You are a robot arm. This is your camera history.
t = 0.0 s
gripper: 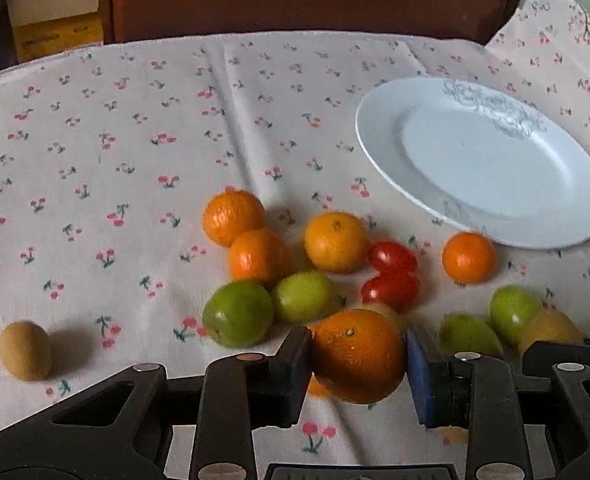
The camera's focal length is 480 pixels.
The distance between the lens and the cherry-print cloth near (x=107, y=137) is 311 mm.
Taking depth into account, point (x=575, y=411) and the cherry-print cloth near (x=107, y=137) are 319 mm apart.
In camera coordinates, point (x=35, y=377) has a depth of 179 mm.
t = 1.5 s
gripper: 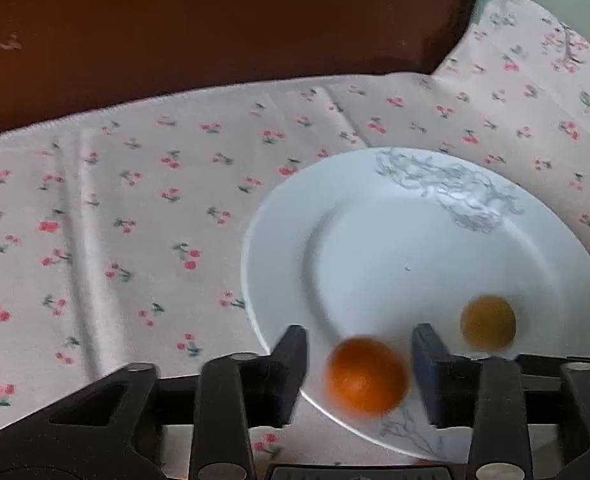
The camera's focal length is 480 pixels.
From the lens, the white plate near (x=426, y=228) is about 267 mm away.
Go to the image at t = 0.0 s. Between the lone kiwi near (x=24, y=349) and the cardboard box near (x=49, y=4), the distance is 459 mm.
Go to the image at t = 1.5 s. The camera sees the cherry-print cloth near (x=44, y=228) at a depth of 247 mm.
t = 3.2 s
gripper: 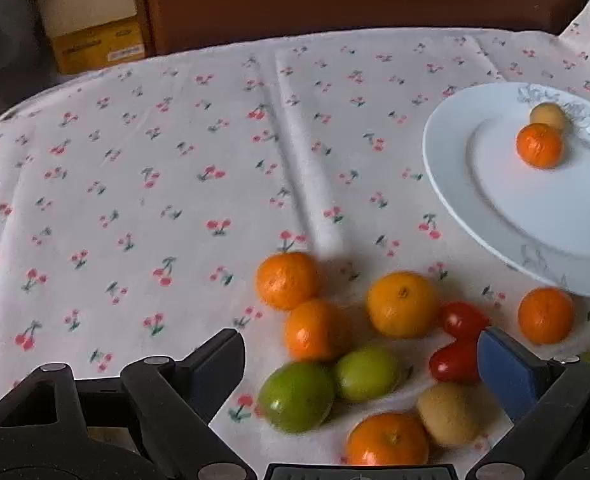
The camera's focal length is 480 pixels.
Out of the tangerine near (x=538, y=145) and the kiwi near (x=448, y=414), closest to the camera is the kiwi.
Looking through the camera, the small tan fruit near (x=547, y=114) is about 291 mm away.
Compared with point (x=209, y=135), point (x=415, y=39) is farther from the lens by 74 mm.
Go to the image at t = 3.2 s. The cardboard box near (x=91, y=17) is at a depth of 458 mm.
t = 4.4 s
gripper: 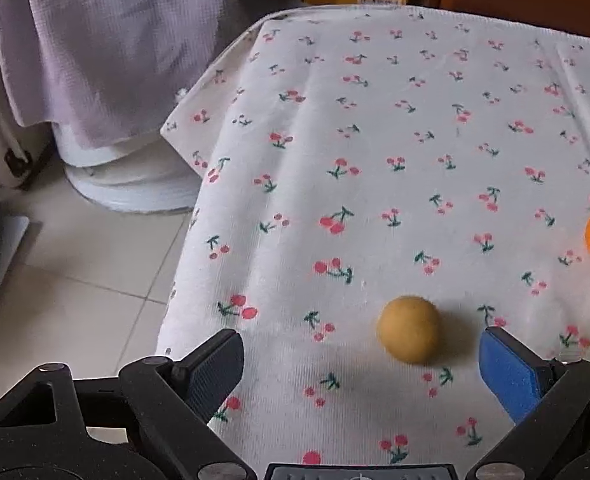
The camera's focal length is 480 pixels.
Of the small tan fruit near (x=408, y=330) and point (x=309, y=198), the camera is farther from point (x=309, y=198).
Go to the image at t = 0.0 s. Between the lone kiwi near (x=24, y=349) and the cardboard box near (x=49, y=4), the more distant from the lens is the cardboard box.
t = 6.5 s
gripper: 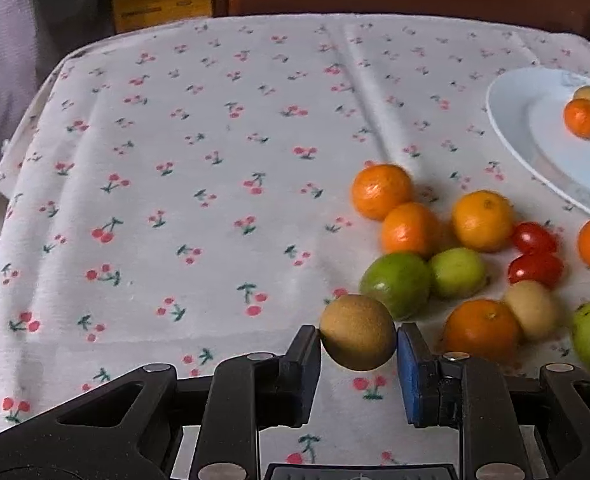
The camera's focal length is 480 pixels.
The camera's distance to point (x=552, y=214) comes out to 256 mm.
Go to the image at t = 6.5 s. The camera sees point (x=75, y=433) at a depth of 70 mm.
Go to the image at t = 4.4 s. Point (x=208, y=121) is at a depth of 412 mm.
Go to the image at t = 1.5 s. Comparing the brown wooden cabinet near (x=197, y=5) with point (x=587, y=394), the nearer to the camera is point (x=587, y=394).
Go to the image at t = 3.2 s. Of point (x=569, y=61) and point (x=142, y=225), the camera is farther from point (x=569, y=61).
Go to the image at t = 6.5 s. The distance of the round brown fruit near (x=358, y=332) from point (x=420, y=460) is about 66 mm.
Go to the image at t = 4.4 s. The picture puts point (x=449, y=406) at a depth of 171 mm.
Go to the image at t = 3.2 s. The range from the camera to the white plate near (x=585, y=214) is 261 mm.
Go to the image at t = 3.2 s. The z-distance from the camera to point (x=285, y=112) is 333 mm.
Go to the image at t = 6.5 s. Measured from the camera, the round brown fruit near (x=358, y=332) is 142 mm away.
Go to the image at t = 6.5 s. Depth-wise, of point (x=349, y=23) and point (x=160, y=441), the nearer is point (x=160, y=441).
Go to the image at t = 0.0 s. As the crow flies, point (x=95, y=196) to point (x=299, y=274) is 138 mm.
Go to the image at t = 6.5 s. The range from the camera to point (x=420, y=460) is 164 mm.
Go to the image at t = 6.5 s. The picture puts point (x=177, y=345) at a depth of 196 mm.
